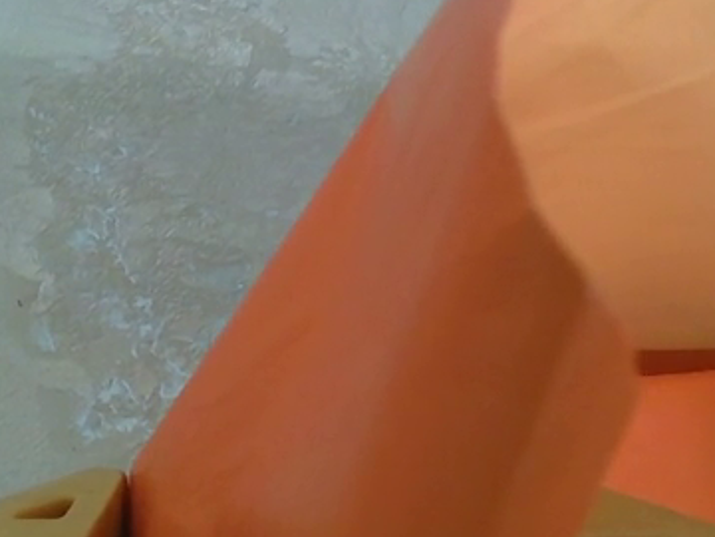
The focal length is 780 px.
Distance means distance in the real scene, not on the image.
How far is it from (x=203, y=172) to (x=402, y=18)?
0.160m

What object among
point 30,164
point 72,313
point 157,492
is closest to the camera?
point 157,492

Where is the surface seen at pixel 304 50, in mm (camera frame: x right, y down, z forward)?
(-25, -103, 358)

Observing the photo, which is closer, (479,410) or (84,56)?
(479,410)

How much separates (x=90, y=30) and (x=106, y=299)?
12.9 centimetres

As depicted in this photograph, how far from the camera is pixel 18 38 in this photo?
0.298 m

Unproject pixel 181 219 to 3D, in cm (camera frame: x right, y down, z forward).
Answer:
(-6.6, -1.8, 28.4)

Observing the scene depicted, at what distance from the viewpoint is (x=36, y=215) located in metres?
0.261

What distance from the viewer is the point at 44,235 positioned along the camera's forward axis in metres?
0.259

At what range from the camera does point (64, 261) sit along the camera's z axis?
25.7cm

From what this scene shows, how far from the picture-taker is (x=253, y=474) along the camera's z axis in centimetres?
7.1

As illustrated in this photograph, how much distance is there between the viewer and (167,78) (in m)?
0.317

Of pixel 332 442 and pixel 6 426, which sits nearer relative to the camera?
pixel 332 442

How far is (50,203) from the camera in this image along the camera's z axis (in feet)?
0.873

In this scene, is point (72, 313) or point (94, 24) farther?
point (94, 24)

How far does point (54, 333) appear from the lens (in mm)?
243

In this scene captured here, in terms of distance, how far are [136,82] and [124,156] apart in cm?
4.0

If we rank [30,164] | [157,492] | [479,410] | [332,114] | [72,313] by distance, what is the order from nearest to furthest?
[479,410], [157,492], [72,313], [30,164], [332,114]

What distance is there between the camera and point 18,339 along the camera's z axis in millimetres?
237

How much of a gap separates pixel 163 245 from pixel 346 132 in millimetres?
106

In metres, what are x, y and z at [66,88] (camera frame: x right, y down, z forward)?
(-0.115, -0.071, 0.294)

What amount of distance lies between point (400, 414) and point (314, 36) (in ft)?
1.086

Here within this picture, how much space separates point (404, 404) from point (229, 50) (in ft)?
1.005
